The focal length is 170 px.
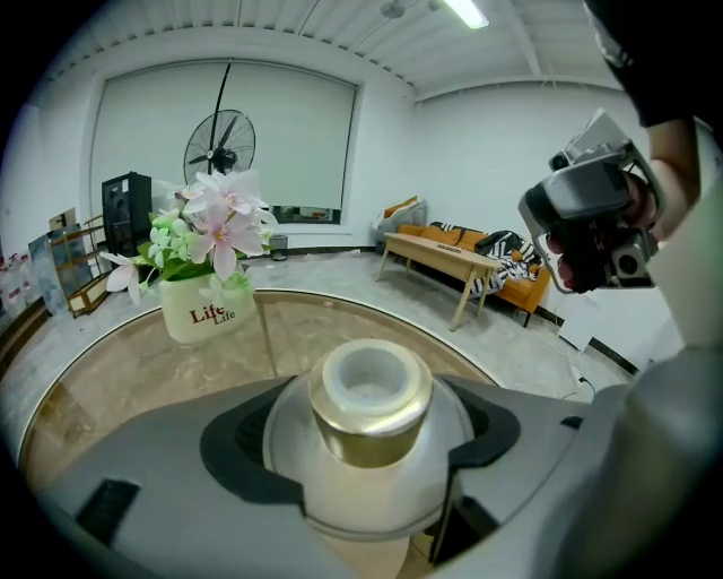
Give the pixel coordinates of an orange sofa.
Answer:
[525,292]

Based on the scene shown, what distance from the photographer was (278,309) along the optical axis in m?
0.270

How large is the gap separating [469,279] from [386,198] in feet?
7.357

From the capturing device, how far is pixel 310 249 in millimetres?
2330

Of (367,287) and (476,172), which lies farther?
(476,172)

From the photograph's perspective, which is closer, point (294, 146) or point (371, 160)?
point (294, 146)

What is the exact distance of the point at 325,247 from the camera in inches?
96.43

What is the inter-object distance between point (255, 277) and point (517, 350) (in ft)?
7.442

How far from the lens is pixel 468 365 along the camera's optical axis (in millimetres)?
198

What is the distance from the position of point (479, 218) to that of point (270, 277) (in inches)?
101.86

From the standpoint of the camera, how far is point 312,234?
2.263 metres

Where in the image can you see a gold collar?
(369, 396)

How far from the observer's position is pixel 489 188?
1.712 meters

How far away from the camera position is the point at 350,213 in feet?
7.966

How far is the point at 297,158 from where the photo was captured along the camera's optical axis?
1.839m

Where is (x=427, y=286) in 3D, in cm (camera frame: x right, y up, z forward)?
(67.3, 5.4, 179.2)

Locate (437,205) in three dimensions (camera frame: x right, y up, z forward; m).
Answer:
(1.119, 1.340, 2.373)

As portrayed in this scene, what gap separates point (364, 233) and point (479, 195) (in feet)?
5.852

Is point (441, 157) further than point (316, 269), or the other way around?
point (441, 157)
